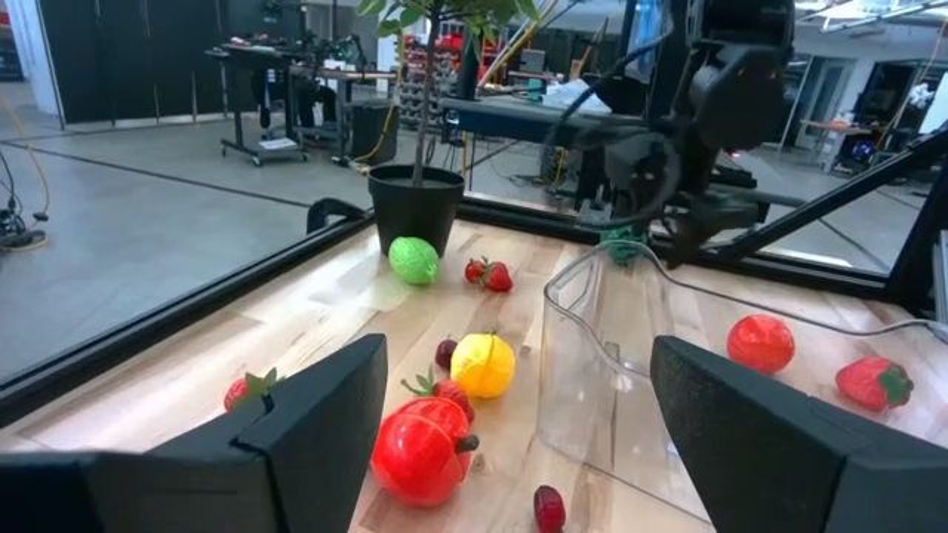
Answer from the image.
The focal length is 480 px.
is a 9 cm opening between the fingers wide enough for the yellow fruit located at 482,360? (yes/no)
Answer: yes
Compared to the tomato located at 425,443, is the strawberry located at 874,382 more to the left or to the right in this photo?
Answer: right
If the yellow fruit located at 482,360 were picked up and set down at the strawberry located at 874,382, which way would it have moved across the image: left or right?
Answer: right
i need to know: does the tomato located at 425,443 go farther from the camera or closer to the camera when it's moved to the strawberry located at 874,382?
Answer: farther
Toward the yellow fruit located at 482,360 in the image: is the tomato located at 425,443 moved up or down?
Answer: up
